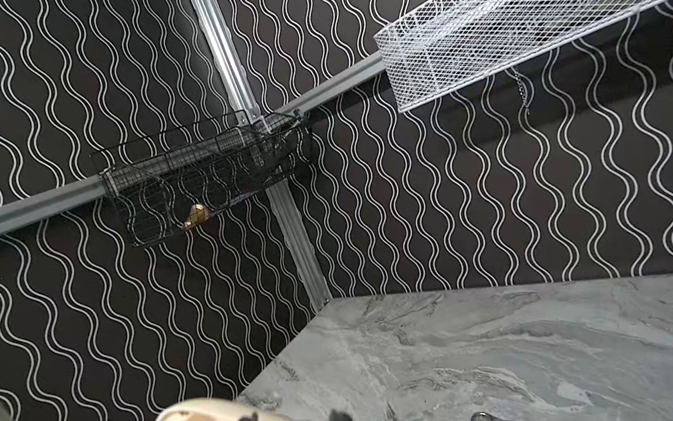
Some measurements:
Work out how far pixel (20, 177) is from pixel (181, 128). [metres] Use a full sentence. From pixel (20, 177) to pixel (181, 128) it is 0.285 metres.
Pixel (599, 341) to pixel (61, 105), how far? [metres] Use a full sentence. The vector from pixel (599, 341) to pixel (61, 105) has a length of 0.772 metres.
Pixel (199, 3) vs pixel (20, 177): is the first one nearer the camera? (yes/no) no
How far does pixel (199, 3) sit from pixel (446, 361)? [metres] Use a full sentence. Pixel (446, 361) and pixel (199, 3) are 0.788 metres apart.
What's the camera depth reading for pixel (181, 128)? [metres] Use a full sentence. Pixel (181, 128) appears at a camera distance of 0.721 metres.
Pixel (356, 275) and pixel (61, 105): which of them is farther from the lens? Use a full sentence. In terms of distance to the camera, between pixel (356, 275) and pixel (61, 105) the larger belongs to pixel (356, 275).
